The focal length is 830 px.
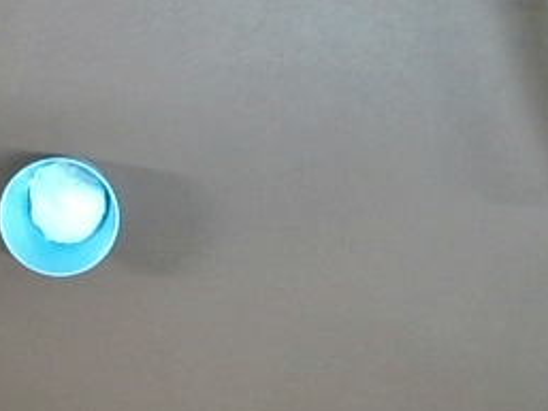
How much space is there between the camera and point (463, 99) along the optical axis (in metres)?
0.61

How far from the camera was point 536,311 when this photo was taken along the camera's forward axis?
0.65 m

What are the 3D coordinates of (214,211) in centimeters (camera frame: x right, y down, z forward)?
(-4.4, 0.5, 60.3)

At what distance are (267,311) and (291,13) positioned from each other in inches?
8.53

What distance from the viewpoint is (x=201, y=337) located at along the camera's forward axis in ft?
2.04

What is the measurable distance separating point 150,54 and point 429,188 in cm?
22.1

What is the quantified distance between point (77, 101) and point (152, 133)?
58 millimetres

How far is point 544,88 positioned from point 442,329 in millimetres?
187

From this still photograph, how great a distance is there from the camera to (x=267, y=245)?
61.3 cm

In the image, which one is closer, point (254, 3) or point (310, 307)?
point (254, 3)

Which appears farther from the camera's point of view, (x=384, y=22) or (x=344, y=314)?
(x=344, y=314)

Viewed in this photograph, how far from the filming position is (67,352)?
610 mm

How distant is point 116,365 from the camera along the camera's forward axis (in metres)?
0.62

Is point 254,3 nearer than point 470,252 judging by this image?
Yes

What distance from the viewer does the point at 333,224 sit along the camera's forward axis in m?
0.62

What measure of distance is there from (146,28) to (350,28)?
142mm

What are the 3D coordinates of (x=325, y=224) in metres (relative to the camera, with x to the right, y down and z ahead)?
(0.035, 0.014, 0.616)

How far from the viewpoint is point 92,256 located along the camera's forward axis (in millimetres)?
542

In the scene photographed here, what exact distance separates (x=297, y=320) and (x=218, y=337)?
0.196 ft

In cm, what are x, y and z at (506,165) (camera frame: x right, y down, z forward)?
(16.1, -2.9, 62.4)

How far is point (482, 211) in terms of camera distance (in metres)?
0.63
